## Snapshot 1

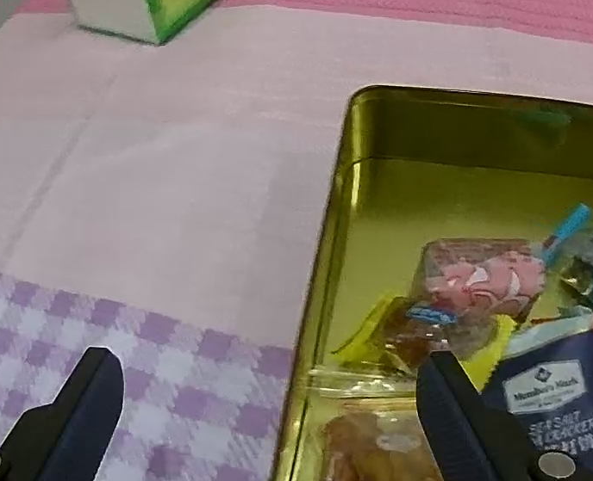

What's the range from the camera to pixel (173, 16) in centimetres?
34.0 centimeters
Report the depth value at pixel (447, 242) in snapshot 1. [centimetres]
19.5 centimeters
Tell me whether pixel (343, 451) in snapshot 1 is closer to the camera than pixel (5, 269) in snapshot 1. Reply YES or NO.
YES
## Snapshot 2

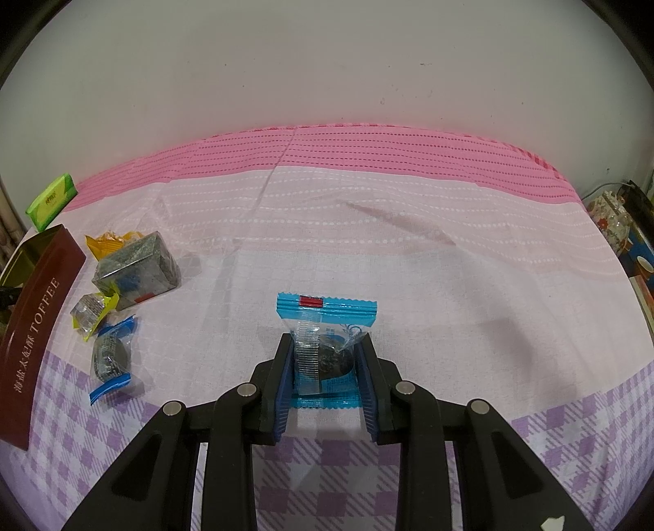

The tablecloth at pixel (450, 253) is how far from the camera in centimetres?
16.0 centimeters
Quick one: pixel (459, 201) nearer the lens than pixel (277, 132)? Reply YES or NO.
YES
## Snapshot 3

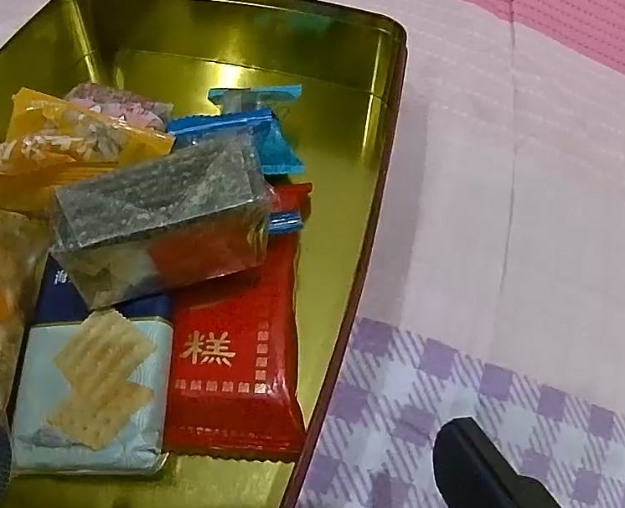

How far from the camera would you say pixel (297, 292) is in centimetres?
19.0 centimeters
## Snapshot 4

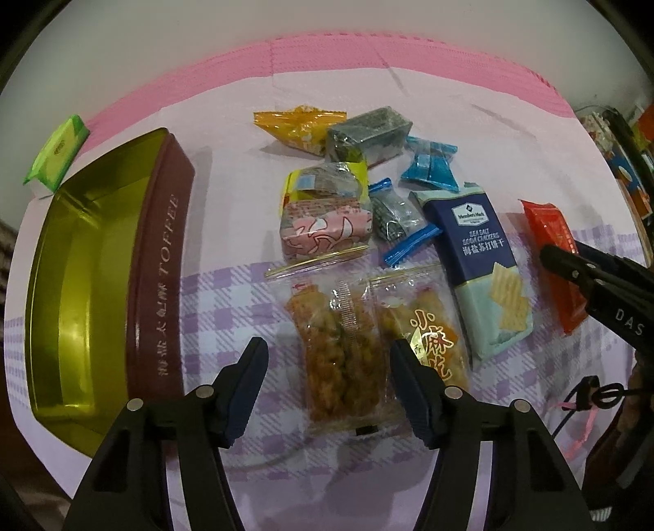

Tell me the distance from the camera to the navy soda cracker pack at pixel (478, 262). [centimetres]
13.6 centimeters
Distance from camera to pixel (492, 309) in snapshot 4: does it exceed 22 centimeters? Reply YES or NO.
NO
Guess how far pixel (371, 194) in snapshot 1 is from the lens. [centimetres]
25.0 centimeters
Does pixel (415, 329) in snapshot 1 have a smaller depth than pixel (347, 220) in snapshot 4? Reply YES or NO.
NO
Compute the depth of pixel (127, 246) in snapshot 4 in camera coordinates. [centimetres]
16.0 centimeters
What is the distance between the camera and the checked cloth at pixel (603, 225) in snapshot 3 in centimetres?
22.2 centimeters
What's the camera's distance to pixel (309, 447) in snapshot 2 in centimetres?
9.3 centimeters
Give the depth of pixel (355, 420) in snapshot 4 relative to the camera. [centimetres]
12.2 centimeters
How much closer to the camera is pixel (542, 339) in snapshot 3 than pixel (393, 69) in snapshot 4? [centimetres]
3.6 centimeters
